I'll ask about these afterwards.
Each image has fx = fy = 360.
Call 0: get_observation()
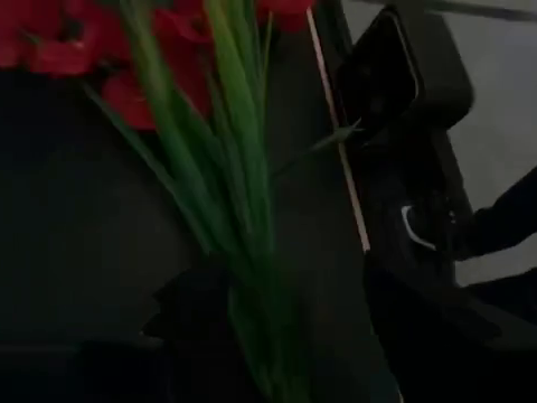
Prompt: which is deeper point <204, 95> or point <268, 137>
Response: Farther: point <268, 137>

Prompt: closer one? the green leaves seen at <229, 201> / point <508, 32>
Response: Going with the green leaves seen at <229, 201>.

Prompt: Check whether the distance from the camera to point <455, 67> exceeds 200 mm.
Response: No

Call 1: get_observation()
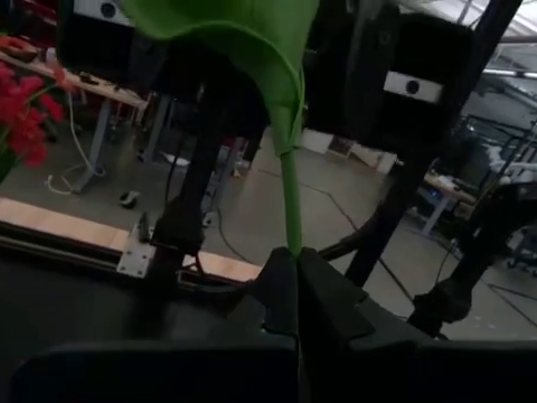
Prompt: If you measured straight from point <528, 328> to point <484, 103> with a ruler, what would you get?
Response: Somewhere around 2992 mm.

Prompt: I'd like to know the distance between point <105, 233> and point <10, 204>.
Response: Roughly 192 mm in a straight line.

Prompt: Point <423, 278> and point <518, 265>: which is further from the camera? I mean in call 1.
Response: point <518, 265>

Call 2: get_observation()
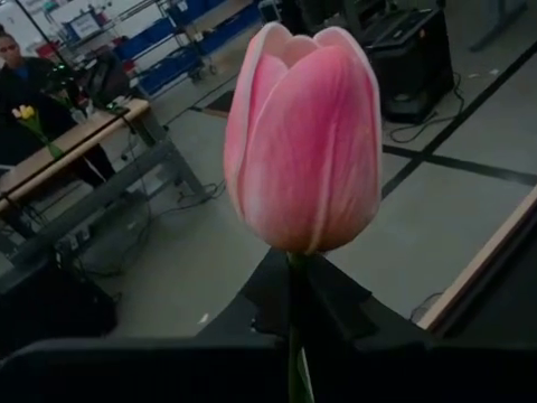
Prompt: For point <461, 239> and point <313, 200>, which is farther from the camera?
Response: Point <461, 239>, I'd say.

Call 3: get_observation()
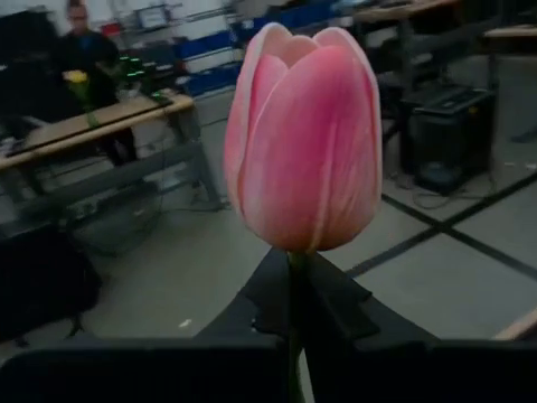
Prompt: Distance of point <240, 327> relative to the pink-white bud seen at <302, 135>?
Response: Straight line: 42 mm.

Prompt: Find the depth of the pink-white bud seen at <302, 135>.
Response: About 79 mm from the camera.

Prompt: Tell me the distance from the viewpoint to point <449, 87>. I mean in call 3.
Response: 2480 mm from the camera.

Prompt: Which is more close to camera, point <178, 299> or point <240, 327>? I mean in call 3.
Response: Point <240, 327> is closer.

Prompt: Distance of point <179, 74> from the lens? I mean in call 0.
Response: It's about 127 mm away.

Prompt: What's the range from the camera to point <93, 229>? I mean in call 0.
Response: Close to 128 mm.

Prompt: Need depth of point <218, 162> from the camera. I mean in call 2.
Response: That's 3159 mm.

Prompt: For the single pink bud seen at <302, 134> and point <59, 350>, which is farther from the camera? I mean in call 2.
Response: The single pink bud seen at <302, 134> lies farther out.

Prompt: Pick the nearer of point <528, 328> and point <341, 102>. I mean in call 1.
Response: Point <341, 102> sits closer.

